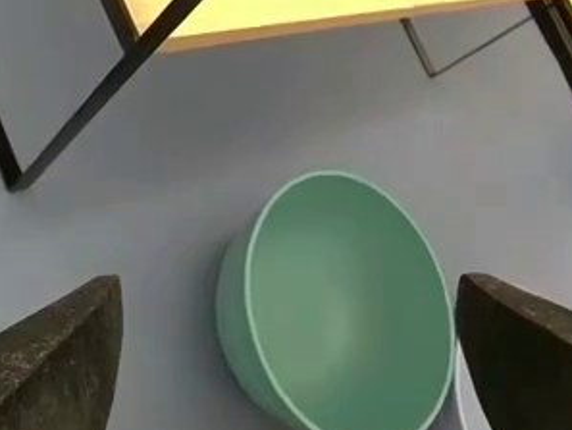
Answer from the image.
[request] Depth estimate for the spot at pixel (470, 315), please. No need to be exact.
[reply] The spot at pixel (470, 315) sits about 10 cm away.
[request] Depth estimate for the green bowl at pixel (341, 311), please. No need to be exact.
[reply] The green bowl at pixel (341, 311) sits about 41 cm away.
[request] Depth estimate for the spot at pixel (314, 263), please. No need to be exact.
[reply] The spot at pixel (314, 263) sits about 40 cm away.
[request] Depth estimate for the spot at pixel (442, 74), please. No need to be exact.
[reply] The spot at pixel (442, 74) sits about 61 cm away.
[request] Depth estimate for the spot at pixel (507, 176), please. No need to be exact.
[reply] The spot at pixel (507, 176) sits about 63 cm away.
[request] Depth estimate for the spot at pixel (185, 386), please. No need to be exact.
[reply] The spot at pixel (185, 386) sits about 34 cm away.
